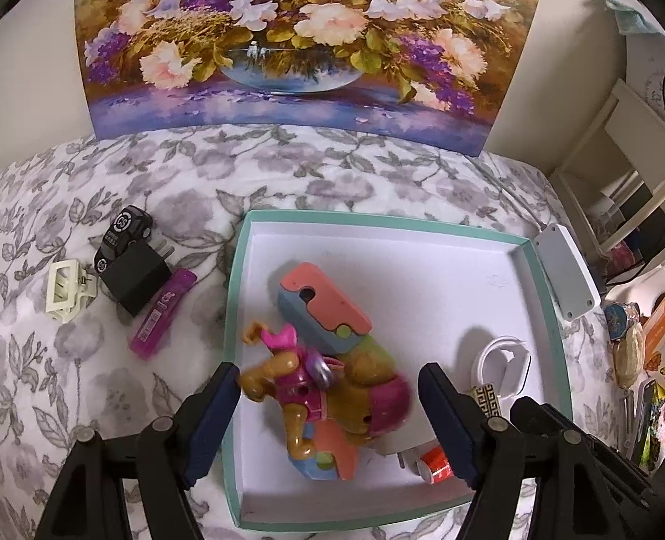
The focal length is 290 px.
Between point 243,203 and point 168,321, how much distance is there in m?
0.125

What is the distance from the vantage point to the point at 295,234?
0.248 metres

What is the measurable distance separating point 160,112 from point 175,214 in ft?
0.637

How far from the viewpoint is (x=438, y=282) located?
249 mm

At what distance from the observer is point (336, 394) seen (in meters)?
0.107

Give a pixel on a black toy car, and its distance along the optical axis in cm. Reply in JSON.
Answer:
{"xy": [124, 235], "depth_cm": 20.1}

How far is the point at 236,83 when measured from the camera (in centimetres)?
28.7

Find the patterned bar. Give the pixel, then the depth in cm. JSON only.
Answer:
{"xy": [484, 396], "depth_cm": 17.3}

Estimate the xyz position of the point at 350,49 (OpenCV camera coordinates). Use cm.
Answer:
(2.2, -26.1, 26.1)

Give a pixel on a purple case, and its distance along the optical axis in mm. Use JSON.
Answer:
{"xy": [161, 314], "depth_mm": 190}

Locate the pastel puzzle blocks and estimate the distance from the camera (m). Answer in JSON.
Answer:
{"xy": [323, 305], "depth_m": 0.201}

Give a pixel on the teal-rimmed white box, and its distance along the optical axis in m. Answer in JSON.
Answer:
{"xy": [375, 218], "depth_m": 0.241}

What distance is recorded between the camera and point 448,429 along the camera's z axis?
7.9 cm

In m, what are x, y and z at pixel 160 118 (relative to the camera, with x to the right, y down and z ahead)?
(-0.237, -0.217, 0.305)

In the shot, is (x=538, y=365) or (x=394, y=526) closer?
(x=394, y=526)

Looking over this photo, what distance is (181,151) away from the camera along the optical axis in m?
0.295

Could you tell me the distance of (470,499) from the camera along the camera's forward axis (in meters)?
0.137

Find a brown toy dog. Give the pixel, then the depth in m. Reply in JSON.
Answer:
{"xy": [329, 396], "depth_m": 0.109}

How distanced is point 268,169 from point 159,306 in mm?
181

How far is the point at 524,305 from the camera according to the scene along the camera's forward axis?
254 millimetres

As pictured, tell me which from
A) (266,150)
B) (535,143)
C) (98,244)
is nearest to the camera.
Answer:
(98,244)

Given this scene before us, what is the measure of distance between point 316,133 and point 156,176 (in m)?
0.203

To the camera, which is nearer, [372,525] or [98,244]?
[372,525]
